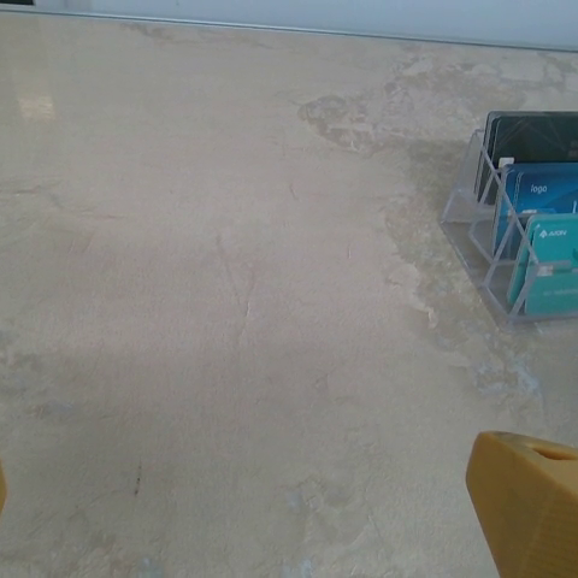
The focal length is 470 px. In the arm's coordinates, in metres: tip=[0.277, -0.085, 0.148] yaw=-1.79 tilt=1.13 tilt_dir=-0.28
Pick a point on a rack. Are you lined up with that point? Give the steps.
Rack: at (472, 222)
Going straight down, the gripper lands at: (187, 561)
Error right in the picture ≈ 0.175 m
Error up in the picture ≈ 0.197 m
Picture right, in the arm's axes = (cos(yaw), sin(yaw)) = (cos(-1.79), sin(-1.79)) = (-0.217, -0.976)
Picture up, in the arm's axes = (-sin(yaw), cos(yaw)) = (0.976, -0.217)
Move = error right · picture right + error up · picture up = 0.175 · (-0.217, -0.976) + 0.197 · (0.976, -0.217) = (0.154, -0.214) m
New position = tip + move = (0.277, -0.085) + (0.154, -0.214) = (0.431, -0.299) m
Distance to move = √(0.154² + (-0.214)²) = 0.264 m
Lined up (within 0.02 m)? 0.264 ≥ 0.02, so no
